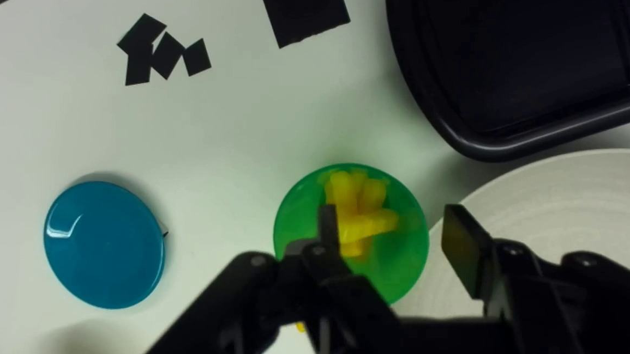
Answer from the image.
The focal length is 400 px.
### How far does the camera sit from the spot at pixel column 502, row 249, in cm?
About 12.5 cm from the camera.

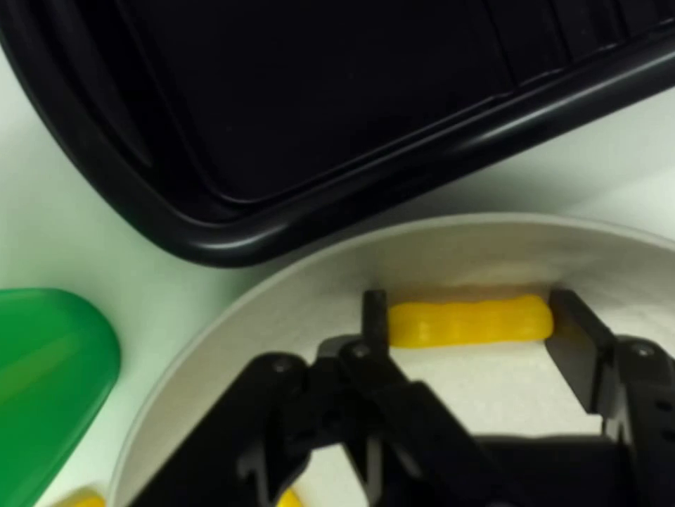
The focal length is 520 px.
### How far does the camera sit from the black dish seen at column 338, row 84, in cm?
About 16.8 cm from the camera.

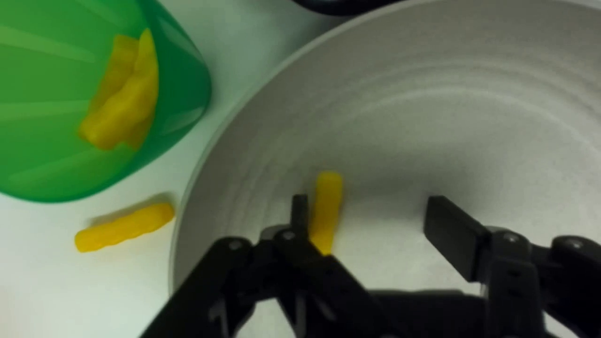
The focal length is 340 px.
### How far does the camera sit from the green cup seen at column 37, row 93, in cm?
About 13.5 cm from the camera.

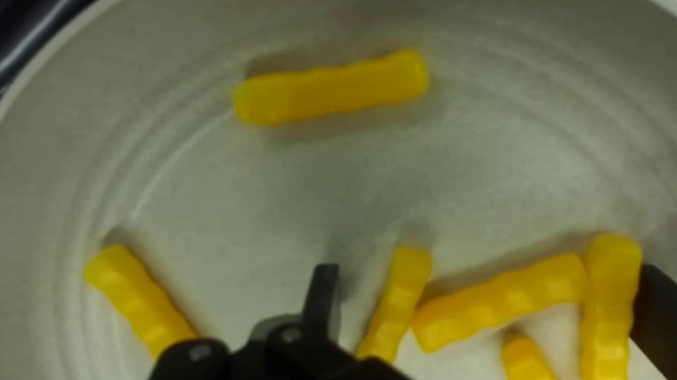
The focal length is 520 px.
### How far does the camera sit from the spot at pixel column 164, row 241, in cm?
About 17.5 cm from the camera.

